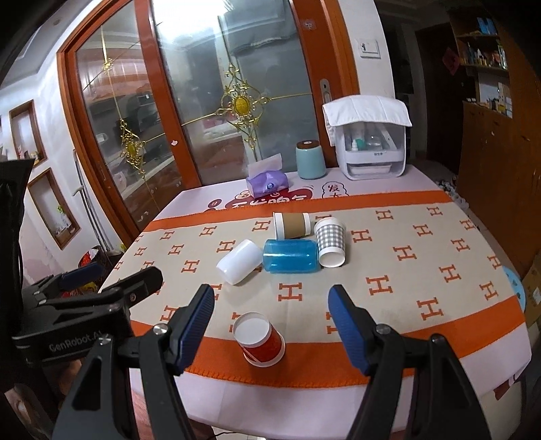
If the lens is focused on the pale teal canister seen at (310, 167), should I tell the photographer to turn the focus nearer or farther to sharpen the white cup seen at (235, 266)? nearer
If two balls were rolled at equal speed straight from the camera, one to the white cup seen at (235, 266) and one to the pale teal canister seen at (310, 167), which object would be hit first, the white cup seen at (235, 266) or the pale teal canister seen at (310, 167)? the white cup
